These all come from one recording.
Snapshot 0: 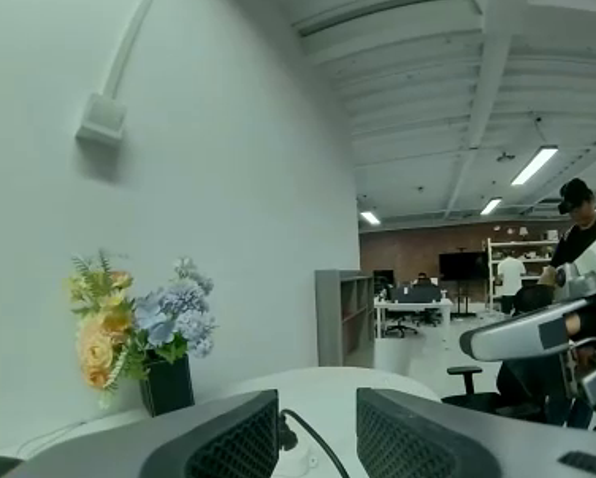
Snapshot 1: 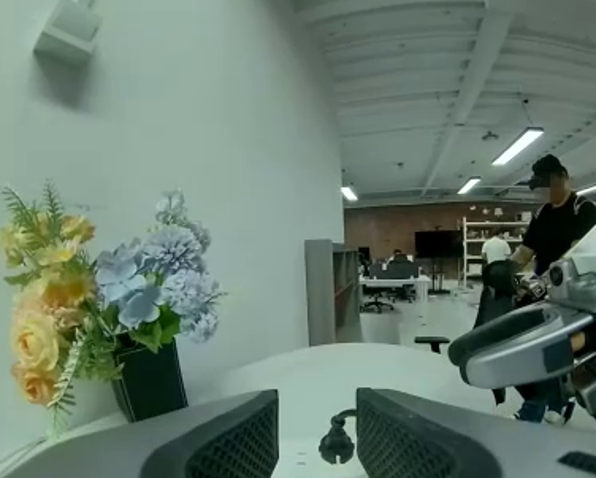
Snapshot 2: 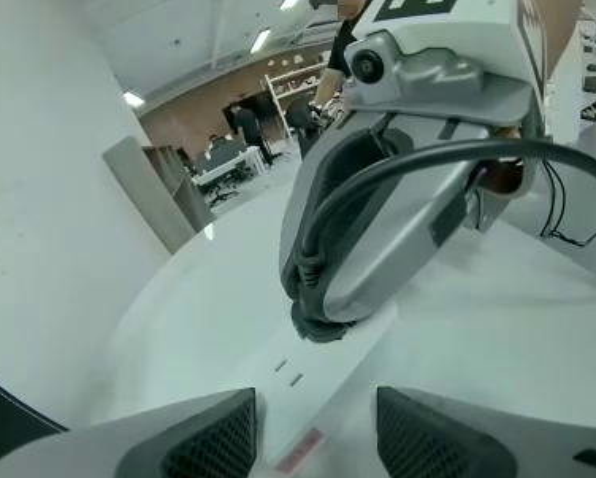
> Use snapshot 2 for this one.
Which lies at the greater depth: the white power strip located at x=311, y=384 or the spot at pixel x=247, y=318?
The spot at pixel x=247, y=318
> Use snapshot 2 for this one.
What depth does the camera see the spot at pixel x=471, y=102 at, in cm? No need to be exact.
10 centimetres
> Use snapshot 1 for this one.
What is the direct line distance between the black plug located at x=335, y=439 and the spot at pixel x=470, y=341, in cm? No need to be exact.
16 centimetres
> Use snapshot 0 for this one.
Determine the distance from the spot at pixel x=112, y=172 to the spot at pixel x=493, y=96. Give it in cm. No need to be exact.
281 centimetres
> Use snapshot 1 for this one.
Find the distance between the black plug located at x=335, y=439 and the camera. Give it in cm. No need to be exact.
18 centimetres
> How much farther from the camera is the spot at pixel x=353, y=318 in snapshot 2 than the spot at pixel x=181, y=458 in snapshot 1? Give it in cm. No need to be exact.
6 centimetres
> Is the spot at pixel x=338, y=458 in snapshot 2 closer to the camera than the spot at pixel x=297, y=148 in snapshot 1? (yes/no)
Yes
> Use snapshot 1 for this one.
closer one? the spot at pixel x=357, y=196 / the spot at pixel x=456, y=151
The spot at pixel x=456, y=151
